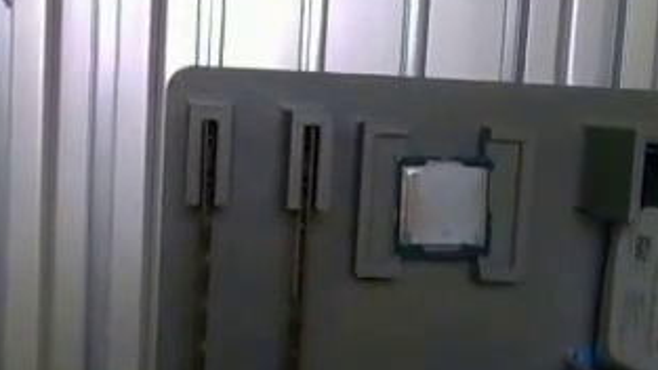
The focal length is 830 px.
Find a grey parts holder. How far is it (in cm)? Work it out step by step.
Location: (482, 331)
Edges: (160, 313), (592, 336)
Apparent size = √((592 − 160)² + (336 − 313)²) = 433 px
True size ≈ 16.9 cm
Distance from the camera = focal length × true size ÷ apparent size = 830 × 16.9 ÷ 433 = 32.4 cm
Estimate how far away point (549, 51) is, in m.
0.321
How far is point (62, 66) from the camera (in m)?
0.315
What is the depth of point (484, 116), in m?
0.314
